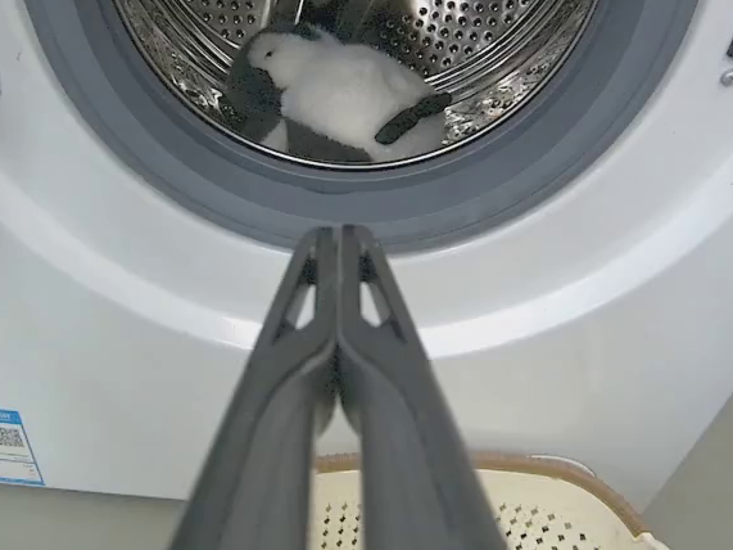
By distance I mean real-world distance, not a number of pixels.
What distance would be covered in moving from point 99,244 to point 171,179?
7.4cm

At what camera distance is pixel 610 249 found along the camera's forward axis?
1.304ft

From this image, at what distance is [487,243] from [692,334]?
0.152 metres

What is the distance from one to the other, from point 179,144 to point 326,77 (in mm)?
200

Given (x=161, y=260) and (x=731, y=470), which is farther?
(x=731, y=470)

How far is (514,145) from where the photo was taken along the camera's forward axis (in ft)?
1.266

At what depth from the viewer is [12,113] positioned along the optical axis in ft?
1.121

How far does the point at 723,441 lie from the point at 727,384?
0.325 m

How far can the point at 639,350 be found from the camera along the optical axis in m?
0.432

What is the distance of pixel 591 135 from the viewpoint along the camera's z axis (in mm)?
346

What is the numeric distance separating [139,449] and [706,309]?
1.422 feet

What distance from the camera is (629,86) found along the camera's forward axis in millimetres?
327

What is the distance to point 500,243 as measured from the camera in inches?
15.77

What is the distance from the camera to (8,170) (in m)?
0.364

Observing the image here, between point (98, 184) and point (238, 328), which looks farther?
point (238, 328)

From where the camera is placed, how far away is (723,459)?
0.711 m

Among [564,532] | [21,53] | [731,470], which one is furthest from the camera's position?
[731,470]

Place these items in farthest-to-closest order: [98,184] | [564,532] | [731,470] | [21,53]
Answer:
[731,470] > [564,532] > [98,184] > [21,53]

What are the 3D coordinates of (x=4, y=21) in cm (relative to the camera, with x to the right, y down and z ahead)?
(-19.0, -13.2, 30.8)

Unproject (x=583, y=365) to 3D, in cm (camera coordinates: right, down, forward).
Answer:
(14.7, 6.2, 44.3)

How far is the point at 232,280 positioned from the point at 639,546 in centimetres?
34.1

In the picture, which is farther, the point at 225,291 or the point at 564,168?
the point at 225,291

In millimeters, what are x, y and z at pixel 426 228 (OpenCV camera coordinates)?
(36, -29, 391)
